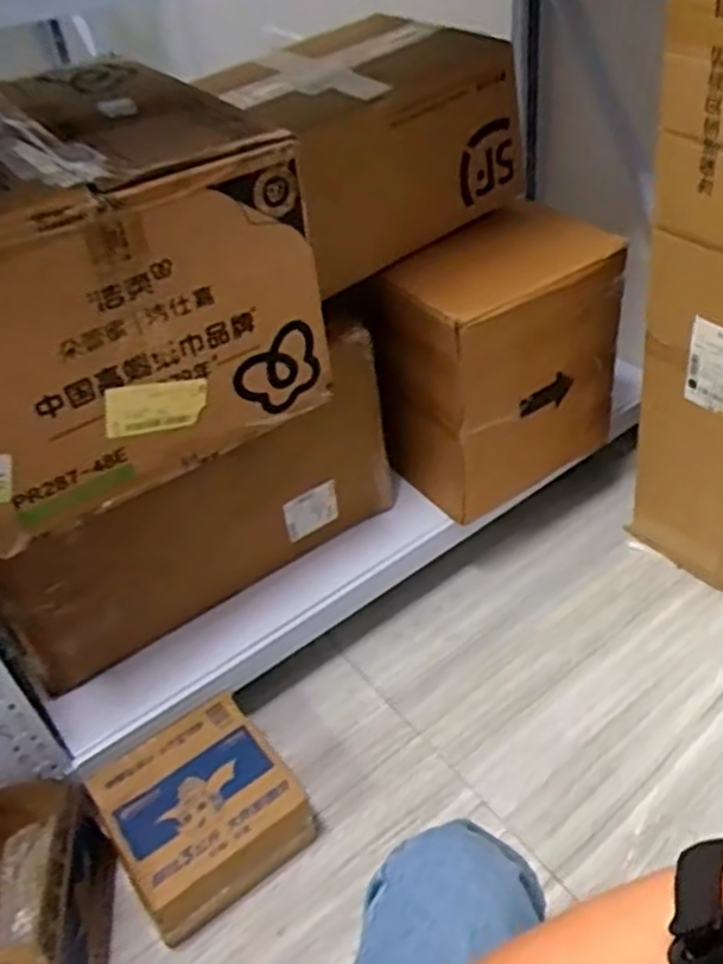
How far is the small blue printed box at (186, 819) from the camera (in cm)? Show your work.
Edge pixels: (123, 869), (290, 766)
True size ≈ 24.4 cm
Size in pixels = √((290 − 123)² + (869 − 766)²) = 196 px
Focal length ≈ 810 px
Depth = focal length × true size / size in pixels = 810 × 24.4 / 196 = 100.8 cm
